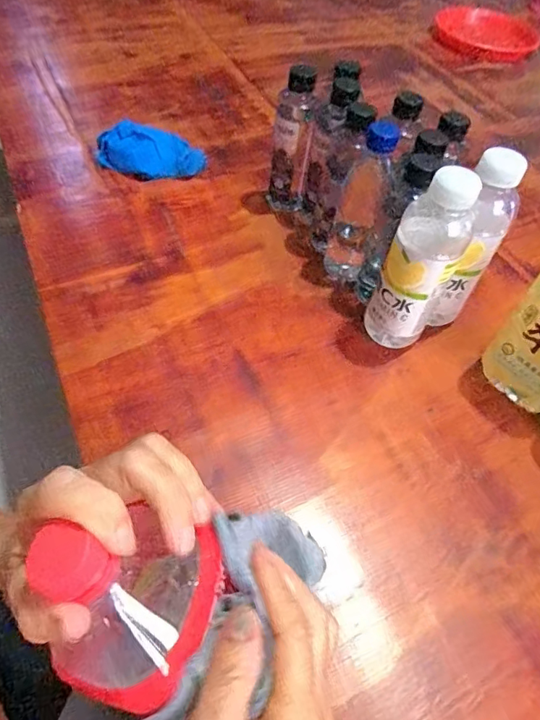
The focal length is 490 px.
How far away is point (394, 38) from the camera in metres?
1.151

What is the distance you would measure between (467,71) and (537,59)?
19.6 centimetres

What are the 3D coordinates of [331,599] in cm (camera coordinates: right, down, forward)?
(4.8, 19.0, 39.4)

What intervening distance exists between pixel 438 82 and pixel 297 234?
2.105 ft

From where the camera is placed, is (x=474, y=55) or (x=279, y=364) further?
(x=474, y=55)

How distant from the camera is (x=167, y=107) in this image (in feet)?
2.874

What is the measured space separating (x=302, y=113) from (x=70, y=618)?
58.8cm

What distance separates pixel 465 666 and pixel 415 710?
0.052 metres

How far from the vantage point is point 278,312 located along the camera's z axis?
57.4cm

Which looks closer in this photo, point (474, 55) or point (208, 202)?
point (208, 202)

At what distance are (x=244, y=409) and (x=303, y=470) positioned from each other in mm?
84

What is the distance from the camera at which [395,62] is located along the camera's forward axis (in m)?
1.064

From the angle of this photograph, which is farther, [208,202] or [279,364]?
[208,202]

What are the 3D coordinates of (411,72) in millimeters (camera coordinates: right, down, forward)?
(298, -608, 1047)

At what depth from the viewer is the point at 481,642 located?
38.6cm

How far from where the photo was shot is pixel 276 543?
279 millimetres

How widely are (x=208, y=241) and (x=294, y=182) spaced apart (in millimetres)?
142

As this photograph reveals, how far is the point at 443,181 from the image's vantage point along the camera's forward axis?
1.377 feet

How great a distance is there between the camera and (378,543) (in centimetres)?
42.7

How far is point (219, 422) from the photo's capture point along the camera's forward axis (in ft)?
1.565

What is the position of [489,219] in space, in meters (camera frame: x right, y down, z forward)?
(0.209, -0.134, 0.474)

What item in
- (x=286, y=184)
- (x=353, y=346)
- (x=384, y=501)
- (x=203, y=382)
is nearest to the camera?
(x=384, y=501)

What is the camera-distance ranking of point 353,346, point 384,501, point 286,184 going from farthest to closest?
point 286,184 → point 353,346 → point 384,501
